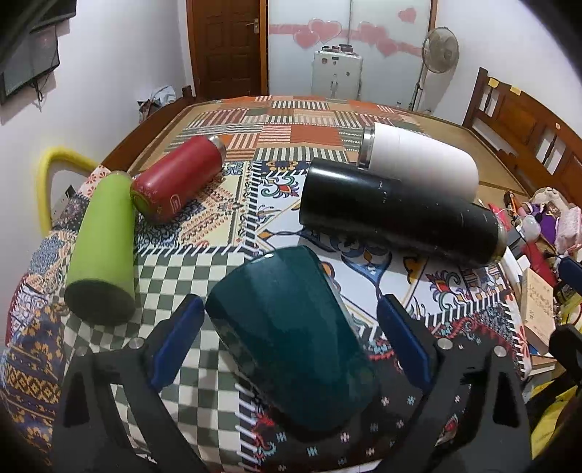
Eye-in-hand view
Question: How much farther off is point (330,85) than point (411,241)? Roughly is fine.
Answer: Something like 124 cm.

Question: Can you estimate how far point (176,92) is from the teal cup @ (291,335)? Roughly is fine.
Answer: Best guess: 273 cm.

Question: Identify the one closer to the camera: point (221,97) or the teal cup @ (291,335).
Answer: The teal cup @ (291,335) is closer.

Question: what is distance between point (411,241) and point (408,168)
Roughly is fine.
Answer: Looks like 7 cm.

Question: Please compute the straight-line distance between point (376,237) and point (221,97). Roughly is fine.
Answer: Straight line: 284 cm.

